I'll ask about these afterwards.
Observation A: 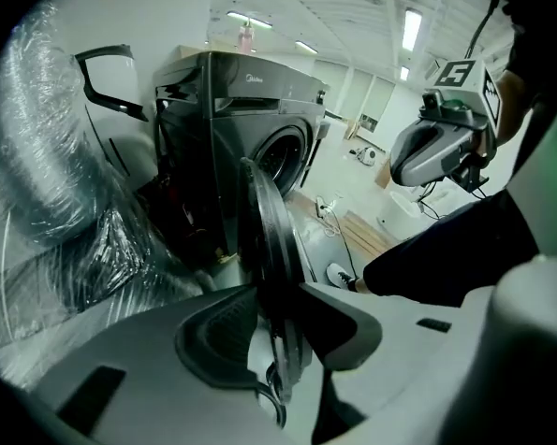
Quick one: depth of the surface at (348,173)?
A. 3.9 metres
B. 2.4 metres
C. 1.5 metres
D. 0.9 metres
B.
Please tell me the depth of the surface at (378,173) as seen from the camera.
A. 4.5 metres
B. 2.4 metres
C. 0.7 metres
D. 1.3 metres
B.
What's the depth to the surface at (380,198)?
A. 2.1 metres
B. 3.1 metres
A.
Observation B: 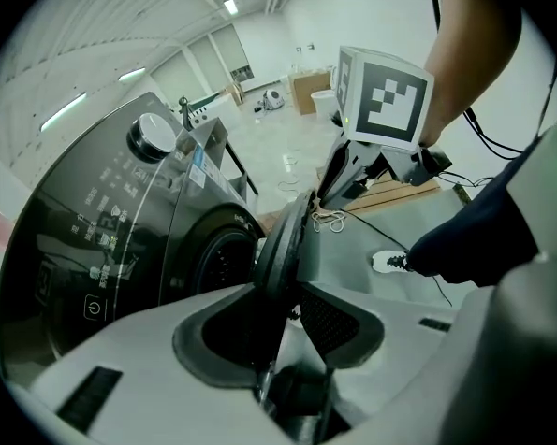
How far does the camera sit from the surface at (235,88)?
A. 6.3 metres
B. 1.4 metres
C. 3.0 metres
C.
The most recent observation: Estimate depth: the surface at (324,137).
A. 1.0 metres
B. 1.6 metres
B.
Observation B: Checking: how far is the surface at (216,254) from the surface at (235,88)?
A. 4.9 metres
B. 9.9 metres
A.
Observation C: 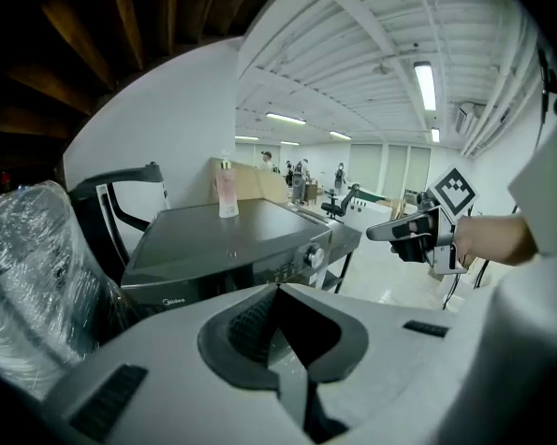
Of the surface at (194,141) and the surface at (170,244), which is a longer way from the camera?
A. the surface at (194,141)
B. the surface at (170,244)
A.
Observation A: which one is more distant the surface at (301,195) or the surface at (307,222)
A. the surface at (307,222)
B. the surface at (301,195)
B.
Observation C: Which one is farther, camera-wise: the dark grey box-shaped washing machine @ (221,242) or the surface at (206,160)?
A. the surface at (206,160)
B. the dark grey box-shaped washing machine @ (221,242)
A.
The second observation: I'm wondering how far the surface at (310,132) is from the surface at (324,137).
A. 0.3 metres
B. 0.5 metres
A.
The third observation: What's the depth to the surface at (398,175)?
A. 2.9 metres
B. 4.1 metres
B.
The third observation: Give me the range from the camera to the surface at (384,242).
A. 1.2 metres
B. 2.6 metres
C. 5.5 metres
B.
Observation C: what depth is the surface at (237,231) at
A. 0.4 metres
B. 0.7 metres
A.
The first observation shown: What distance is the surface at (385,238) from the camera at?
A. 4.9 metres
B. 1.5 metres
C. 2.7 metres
B.
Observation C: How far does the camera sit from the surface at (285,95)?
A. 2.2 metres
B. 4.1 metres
A.
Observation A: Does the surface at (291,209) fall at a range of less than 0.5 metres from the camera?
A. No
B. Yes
A.
